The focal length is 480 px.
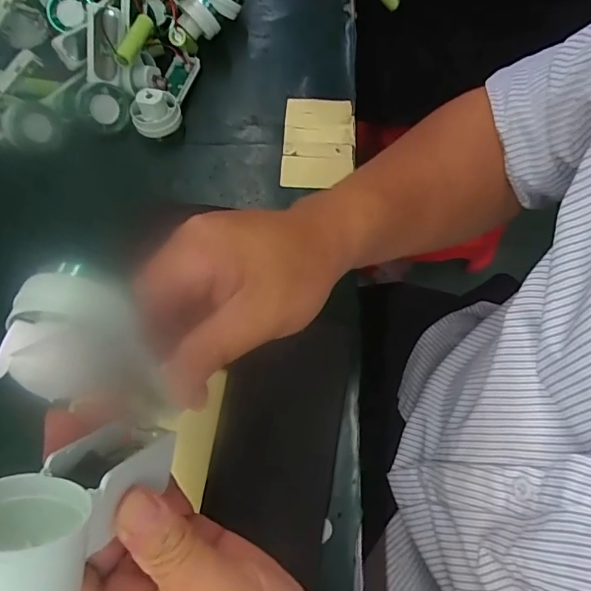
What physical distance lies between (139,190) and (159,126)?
0.054 metres

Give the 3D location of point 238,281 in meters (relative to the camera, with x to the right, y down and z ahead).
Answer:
(-0.025, -0.006, 0.215)

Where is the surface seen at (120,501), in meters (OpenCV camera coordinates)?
(-0.065, 0.077, 0.179)

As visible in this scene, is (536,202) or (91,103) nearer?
(536,202)

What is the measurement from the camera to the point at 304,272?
0.230 m

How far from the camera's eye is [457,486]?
303 millimetres

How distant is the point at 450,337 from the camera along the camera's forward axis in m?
0.482

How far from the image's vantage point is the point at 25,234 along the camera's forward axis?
16.05 inches

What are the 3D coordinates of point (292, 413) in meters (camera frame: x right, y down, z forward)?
(-0.002, 0.077, 0.313)

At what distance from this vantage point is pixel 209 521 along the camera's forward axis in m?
0.237

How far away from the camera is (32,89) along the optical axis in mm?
417

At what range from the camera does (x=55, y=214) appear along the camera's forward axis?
40.4cm

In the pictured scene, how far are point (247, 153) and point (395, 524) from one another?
0.345 m

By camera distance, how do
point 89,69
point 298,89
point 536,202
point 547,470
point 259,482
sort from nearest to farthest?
1. point 547,470
2. point 259,482
3. point 536,202
4. point 89,69
5. point 298,89

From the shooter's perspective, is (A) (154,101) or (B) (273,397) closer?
(B) (273,397)

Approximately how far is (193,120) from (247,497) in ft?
1.003

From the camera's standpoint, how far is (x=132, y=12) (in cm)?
38.3

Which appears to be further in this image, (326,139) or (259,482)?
(326,139)

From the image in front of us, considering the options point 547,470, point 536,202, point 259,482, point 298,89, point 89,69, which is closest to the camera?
point 547,470

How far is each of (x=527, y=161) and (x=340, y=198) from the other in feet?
0.442

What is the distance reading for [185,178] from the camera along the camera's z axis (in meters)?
0.400

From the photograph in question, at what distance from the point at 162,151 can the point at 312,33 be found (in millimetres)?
193
